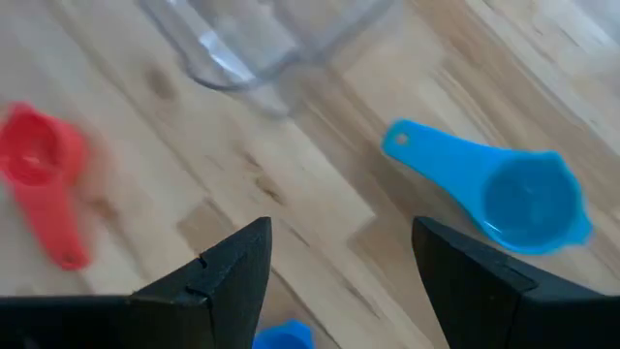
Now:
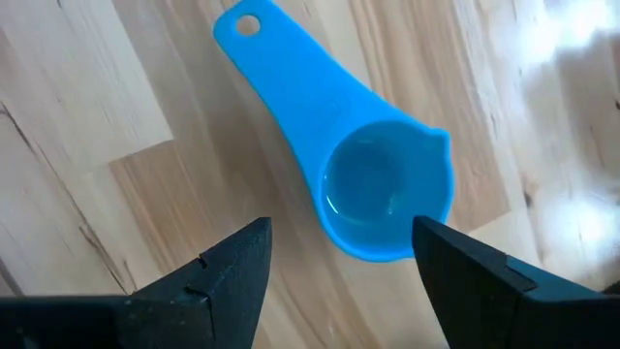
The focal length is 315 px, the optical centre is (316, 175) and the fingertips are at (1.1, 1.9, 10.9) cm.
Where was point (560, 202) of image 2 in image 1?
out of view
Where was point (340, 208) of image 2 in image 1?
[498, 226]
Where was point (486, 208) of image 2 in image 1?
out of view
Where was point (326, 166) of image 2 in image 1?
[480, 200]
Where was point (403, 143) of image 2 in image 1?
[527, 170]
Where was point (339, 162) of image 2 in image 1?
[488, 195]
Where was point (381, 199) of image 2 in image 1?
[527, 211]
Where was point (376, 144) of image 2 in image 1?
[510, 177]
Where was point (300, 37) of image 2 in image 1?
[436, 135]
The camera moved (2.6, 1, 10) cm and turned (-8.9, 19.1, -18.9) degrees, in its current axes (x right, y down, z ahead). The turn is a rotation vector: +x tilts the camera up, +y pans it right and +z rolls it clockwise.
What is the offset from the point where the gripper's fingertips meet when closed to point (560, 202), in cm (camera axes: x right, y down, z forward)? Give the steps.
Same point in image 1: out of view, so can't triangulate
Depth ~ 20.6 cm
Right of the camera ~ 16.2 cm
Down from the camera ~ 1.8 cm
From the fingertips = (right, down, depth) - fingertips = (16.2, 1.8, 20.6) - (1.1, 1.9, 10.9) = (15.1, -0.1, 9.7) cm
Would closing now pinch that exact spot? no
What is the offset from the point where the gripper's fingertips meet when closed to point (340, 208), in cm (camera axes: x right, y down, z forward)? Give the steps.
Same point in image 1: (498, 226)
Lens distortion: small, but the shift is too small to rely on once the turn is undone
Depth ~ 16.7 cm
Right of the camera = (x - centre x) * depth / focal length = (340 - 316) * 16.7 / 315 = 1.3 cm
Down from the camera = (y - centre y) * depth / focal length = (208 - 175) * 16.7 / 315 = 1.7 cm
From the fingertips = (right, down, depth) - fingertips = (1.3, 1.7, 16.7) - (1.1, 1.9, 10.9) = (0.2, -0.2, 5.8) cm
Would closing now pinch that exact spot? no
